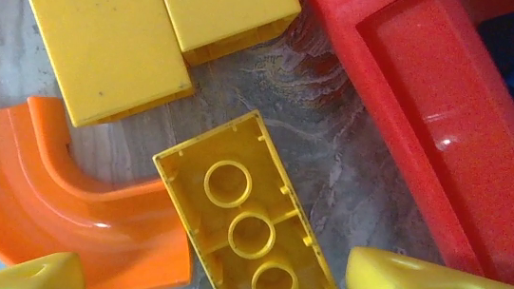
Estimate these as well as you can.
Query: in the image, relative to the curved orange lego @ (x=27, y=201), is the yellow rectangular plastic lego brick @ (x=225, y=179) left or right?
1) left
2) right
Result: 2
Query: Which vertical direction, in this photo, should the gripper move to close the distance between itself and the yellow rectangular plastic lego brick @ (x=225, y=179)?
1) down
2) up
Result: 2
